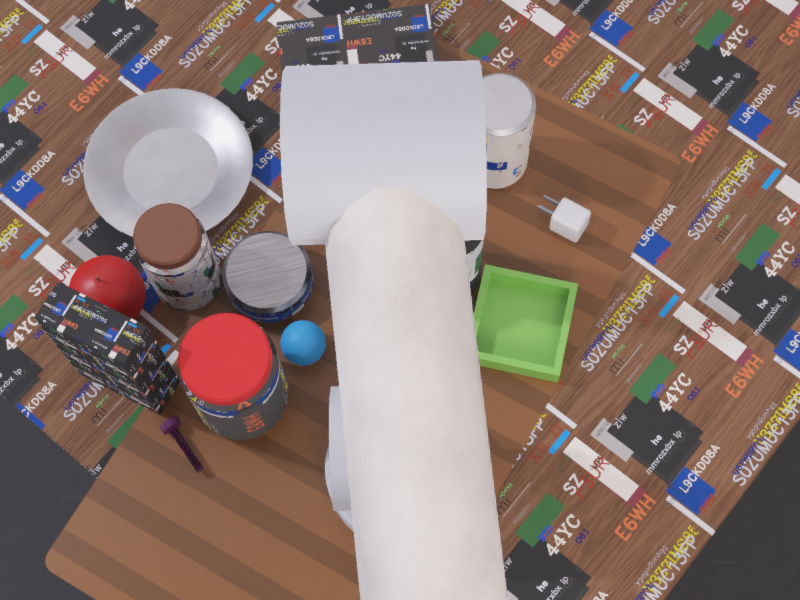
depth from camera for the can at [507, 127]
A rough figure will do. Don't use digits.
one hundred twenty-three centimetres
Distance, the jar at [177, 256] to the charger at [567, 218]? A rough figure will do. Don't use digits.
thirty-eight centimetres
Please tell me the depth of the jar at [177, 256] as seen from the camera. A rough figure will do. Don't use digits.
one hundred twenty centimetres
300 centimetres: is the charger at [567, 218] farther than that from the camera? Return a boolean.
false
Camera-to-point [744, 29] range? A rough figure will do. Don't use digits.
one hundred forty centimetres
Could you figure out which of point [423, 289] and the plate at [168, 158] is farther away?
the plate at [168, 158]
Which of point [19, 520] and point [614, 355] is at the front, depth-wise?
point [614, 355]
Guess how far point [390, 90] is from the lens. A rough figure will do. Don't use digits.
seventy-seven centimetres
